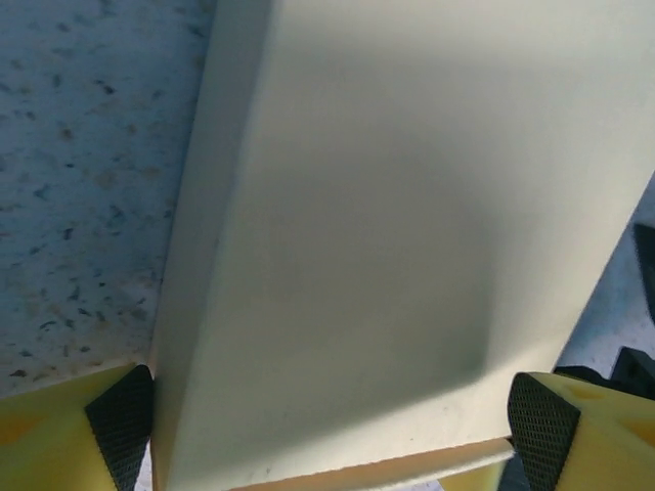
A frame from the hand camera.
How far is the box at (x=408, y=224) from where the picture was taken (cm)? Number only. 8.0
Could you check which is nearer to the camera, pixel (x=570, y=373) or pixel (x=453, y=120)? pixel (x=453, y=120)
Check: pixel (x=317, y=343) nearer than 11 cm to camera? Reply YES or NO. YES
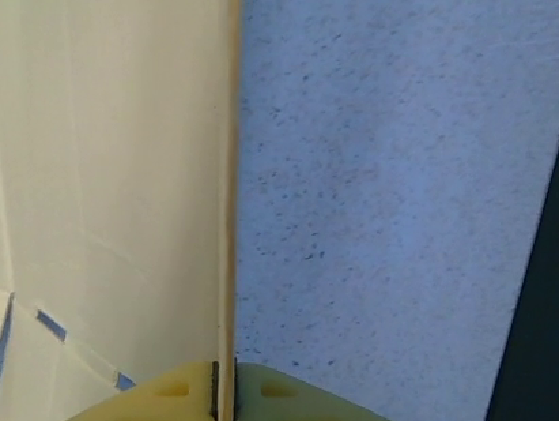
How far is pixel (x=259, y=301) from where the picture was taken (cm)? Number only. 32.0
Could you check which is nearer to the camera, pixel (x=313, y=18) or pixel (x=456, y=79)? pixel (x=313, y=18)
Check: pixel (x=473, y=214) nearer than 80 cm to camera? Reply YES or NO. YES
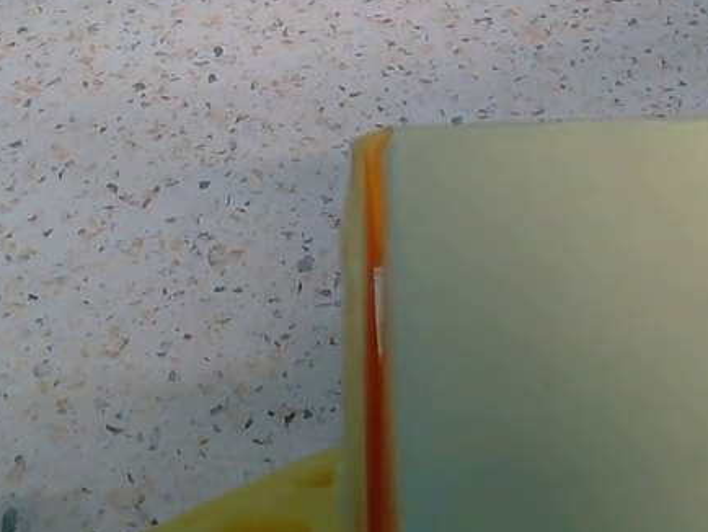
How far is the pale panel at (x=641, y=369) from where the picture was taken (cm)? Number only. 5.0
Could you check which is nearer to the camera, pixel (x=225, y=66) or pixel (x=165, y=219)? pixel (x=165, y=219)
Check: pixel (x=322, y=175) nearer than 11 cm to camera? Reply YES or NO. NO
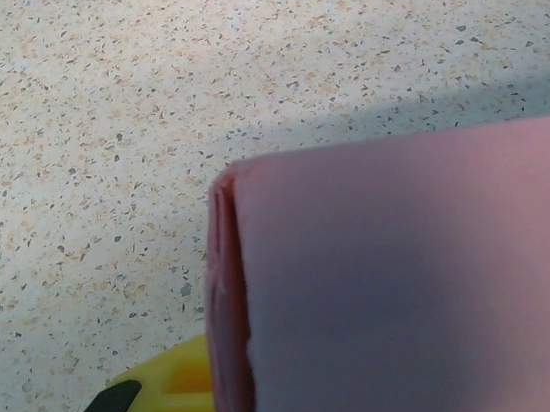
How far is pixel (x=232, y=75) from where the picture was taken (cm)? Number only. 19.0
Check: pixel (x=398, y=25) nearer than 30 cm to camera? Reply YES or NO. YES
